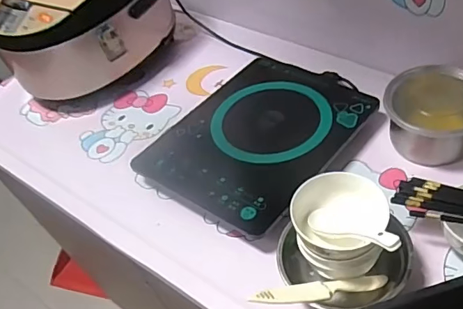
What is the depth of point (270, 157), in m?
0.735
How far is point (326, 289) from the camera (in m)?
0.540
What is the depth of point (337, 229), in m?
0.513
